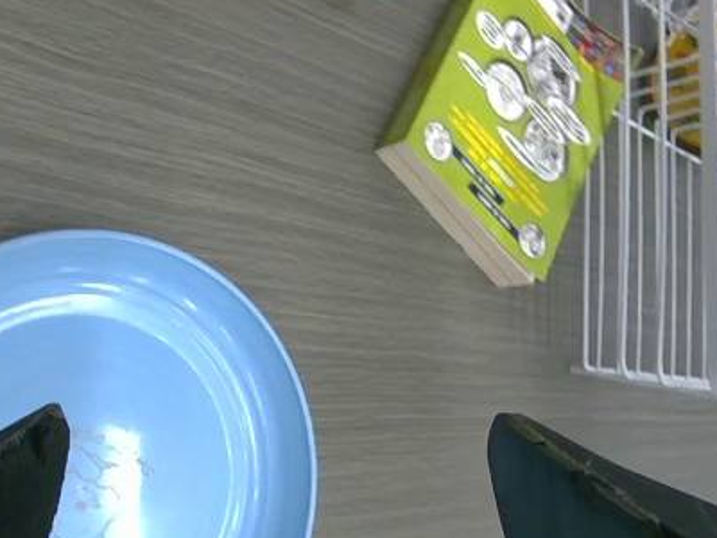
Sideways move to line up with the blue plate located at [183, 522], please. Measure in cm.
4.6cm left
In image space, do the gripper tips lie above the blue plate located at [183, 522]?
yes
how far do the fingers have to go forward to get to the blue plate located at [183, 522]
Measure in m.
0.050m
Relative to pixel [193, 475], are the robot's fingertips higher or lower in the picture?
higher
